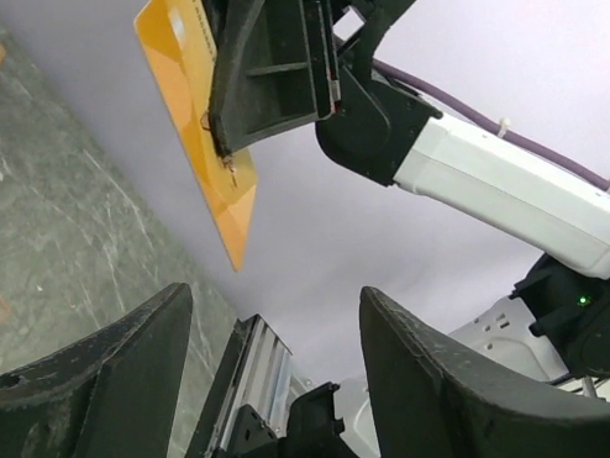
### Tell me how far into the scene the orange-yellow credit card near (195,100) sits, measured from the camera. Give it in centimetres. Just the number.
13.8

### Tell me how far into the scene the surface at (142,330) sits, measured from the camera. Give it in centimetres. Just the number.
10.7

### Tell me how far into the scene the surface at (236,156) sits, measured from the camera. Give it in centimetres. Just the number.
16.8

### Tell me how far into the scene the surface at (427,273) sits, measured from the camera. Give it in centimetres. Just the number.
72.3

